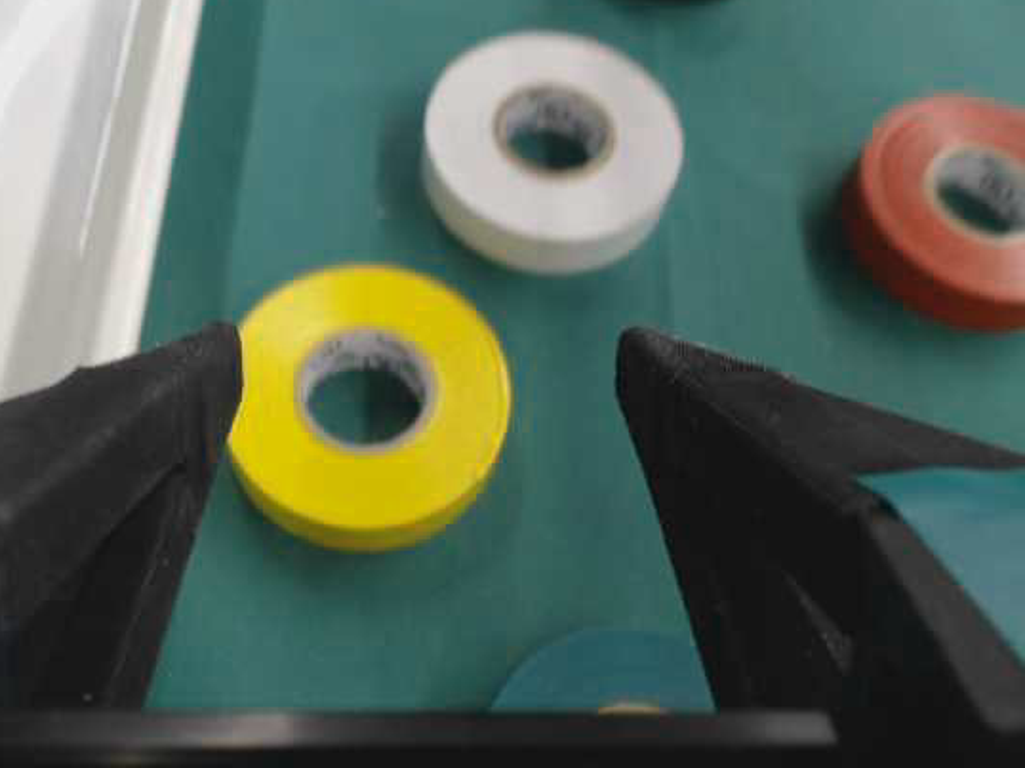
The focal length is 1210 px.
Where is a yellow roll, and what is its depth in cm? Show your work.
Pixel: (454, 406)
Endpoints: (357, 550), (386, 268)
Apparent size = sqrt((386 - 357)**2 + (550 - 268)**2) = 283 px
True size ~ 7.5 cm
Depth = focal length * true size / apparent size = 1210 * 7.5 / 283 = 32.1 cm
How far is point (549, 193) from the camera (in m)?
0.339
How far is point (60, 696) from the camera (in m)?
0.123
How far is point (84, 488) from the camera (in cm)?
11.0
